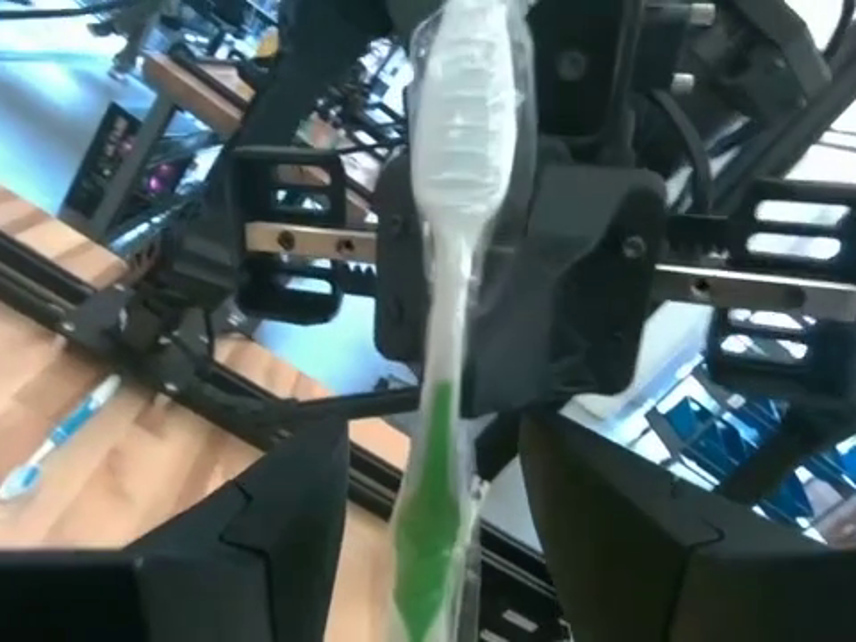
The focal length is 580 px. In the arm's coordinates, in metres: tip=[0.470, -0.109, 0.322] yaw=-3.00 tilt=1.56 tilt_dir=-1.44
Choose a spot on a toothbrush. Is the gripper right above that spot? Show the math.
Toothbrush: pixel (18, 484)
Going straight down, the gripper lands at: (442, 427)
Error right in the picture ≈ -0.108 m
Error up in the picture ≈ 0.234 m, after correcting for the viewing angle (in raw pixels, the point is below the landing spot)
Picture right, in the arm's axes = (cos(yaw), sin(yaw)) = (cos(-3.00), sin(-3.00)) = (-0.990, -0.141)
Picture up, in the arm's axes = (-sin(yaw), cos(yaw)) = (0.141, -0.990)
Move = error right × picture right + error up × picture up = -0.108 × (-0.990, -0.141) + 0.234 × (0.141, -0.990) = (0.140, -0.216) m
Target = tip + move = (0.470, -0.109) + (0.140, -0.216) = (0.610, -0.325) m
Length of the move = √(0.140² + (-0.216)²) = 0.257 m
Lined up (within 0.02 m)? 0.257 ≥ 0.02, so no
